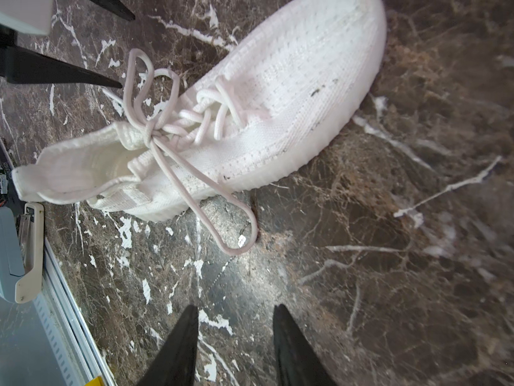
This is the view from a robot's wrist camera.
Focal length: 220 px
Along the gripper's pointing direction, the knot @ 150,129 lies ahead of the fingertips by 83mm.
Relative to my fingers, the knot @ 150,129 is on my left.
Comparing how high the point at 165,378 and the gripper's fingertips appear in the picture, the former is lower.
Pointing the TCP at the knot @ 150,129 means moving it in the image up.
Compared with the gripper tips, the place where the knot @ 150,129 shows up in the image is higher.
